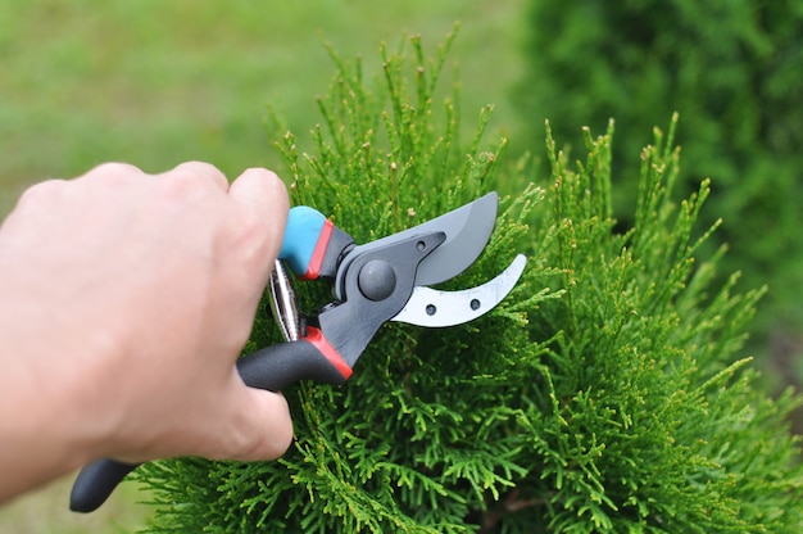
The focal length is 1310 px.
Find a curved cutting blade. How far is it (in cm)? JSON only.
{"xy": [450, 250], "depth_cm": 52.9}
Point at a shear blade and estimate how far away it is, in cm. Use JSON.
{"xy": [459, 301], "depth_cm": 53.2}
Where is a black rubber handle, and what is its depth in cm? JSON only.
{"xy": [252, 374], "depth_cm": 49.6}
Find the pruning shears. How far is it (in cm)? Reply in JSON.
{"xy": [354, 304], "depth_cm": 51.8}
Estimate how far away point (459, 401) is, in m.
0.570
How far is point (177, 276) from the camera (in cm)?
44.1
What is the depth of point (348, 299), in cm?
51.9
